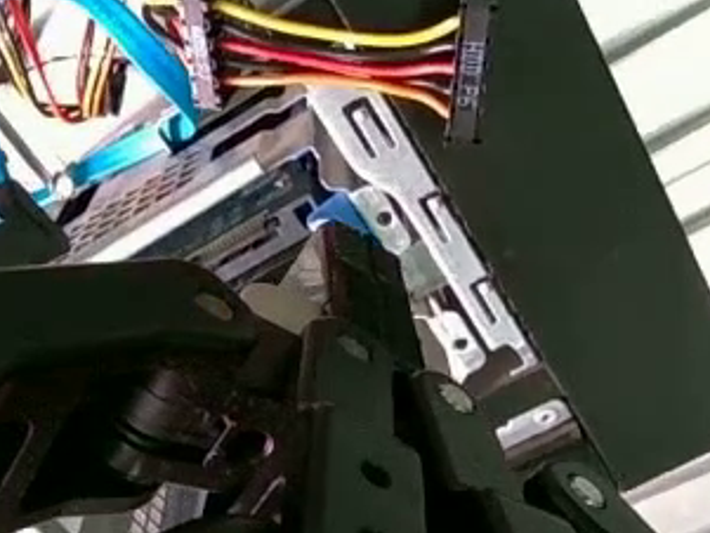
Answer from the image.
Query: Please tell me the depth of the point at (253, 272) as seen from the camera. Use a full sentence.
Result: In this image, the depth of the point at (253, 272) is roughly 0.212 m.
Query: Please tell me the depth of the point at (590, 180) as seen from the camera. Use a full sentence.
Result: In this image, the depth of the point at (590, 180) is roughly 0.185 m.
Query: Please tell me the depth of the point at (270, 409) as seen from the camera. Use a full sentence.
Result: In this image, the depth of the point at (270, 409) is roughly 0.113 m.
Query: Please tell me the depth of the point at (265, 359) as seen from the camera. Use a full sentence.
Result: In this image, the depth of the point at (265, 359) is roughly 0.119 m.
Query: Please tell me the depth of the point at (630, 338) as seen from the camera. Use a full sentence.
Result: In this image, the depth of the point at (630, 338) is roughly 0.201 m.
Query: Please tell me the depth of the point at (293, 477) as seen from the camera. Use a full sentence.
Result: In this image, the depth of the point at (293, 477) is roughly 0.091 m.
